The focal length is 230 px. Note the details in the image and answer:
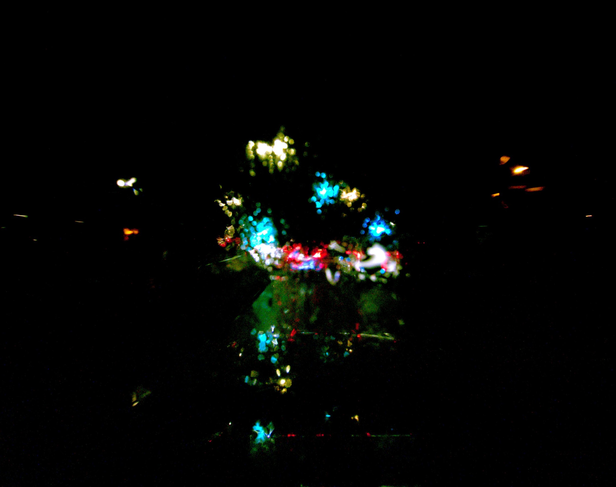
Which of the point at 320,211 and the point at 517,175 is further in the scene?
the point at 320,211

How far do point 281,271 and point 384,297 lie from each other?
14.7ft

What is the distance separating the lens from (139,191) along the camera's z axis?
20.5 metres

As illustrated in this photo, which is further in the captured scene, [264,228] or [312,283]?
[264,228]

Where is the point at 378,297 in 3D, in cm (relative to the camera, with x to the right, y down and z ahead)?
(238, 195, 825)

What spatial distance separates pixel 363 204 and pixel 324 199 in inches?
116

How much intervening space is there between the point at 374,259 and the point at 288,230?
6155 centimetres

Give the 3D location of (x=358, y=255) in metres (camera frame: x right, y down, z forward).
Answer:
(1.71, 0.47, 8.48)

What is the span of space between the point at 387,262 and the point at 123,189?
23.4 m

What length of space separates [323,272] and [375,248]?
281cm

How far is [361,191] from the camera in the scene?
17.1 metres

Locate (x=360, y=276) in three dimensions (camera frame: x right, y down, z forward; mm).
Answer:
(1752, 1235, 8322)

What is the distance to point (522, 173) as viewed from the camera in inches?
533

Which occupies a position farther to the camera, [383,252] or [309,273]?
[309,273]

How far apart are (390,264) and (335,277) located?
322 cm

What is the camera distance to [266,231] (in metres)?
16.0

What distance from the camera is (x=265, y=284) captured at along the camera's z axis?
8.95 m

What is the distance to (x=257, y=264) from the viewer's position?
1838 cm

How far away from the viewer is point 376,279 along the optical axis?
838 cm

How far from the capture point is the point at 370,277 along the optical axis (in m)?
8.33

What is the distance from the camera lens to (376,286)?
837 centimetres

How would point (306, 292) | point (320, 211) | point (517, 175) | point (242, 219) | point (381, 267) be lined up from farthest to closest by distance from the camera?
point (320, 211) > point (242, 219) > point (517, 175) > point (306, 292) > point (381, 267)

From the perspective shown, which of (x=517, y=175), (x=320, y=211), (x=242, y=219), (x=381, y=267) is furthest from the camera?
(x=320, y=211)
